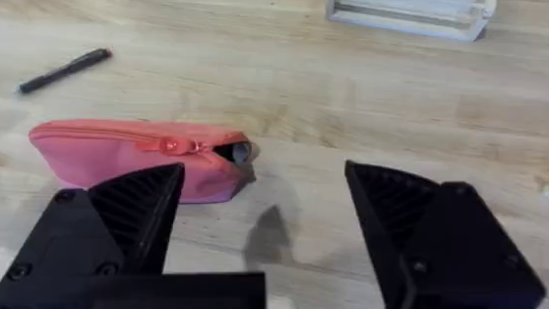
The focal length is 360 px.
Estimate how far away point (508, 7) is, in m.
0.447
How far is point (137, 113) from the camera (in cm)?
46.2
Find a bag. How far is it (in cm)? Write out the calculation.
Pixel: (138, 158)
Opposite edges: (40, 153), (251, 167)
Span in pixels = sqrt((251 - 40)^2 + (167 - 153)^2) = 211 px
Physical span: about 22.4 cm
Depth = focal length * physical span / span in pixels = 360 * 22.4 / 211 = 38.2 cm
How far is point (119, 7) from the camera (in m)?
0.523
